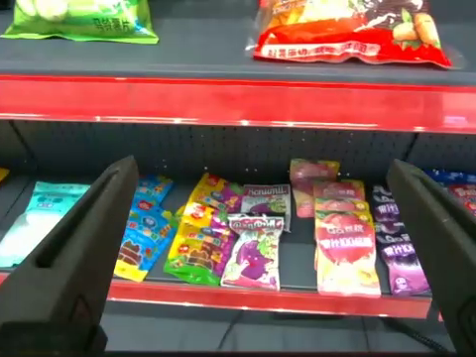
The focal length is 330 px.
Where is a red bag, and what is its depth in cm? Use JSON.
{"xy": [381, 31], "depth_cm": 29.0}
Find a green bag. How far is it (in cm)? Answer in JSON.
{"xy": [78, 20], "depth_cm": 33.1}
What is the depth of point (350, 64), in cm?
29.7
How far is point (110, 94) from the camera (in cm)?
29.6
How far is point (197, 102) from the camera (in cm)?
29.2
